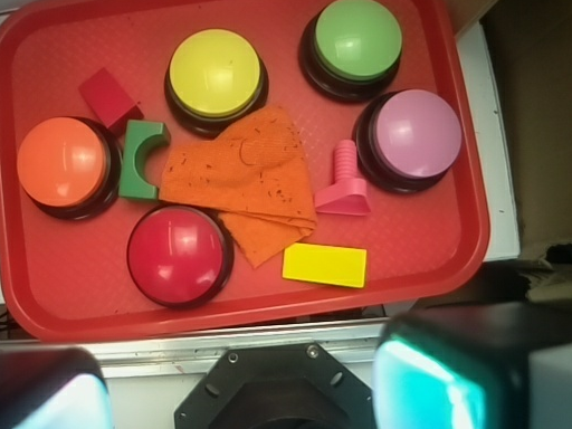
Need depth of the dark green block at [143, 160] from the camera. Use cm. 28.9
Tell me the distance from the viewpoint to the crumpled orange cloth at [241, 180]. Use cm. 28.7
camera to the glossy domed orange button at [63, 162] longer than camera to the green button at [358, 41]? no
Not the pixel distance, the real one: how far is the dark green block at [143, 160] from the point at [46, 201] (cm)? 8.1
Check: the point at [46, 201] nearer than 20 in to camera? yes
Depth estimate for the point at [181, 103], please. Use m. 0.284
